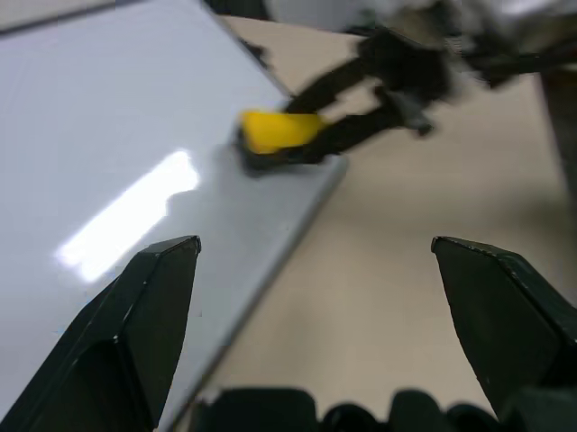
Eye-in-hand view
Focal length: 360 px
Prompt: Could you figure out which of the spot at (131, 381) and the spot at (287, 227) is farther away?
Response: It would be the spot at (287, 227).

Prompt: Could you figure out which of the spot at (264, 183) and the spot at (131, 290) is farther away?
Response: It would be the spot at (264, 183).

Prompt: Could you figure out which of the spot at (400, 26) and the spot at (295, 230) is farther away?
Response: It would be the spot at (295, 230).

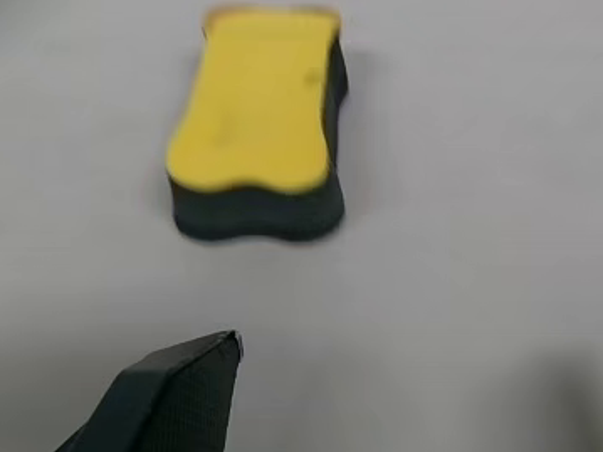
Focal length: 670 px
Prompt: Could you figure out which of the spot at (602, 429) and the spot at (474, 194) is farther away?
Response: It would be the spot at (474, 194).

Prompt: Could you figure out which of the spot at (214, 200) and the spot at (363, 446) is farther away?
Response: It would be the spot at (214, 200).

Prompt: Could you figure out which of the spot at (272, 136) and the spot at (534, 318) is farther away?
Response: It would be the spot at (272, 136).

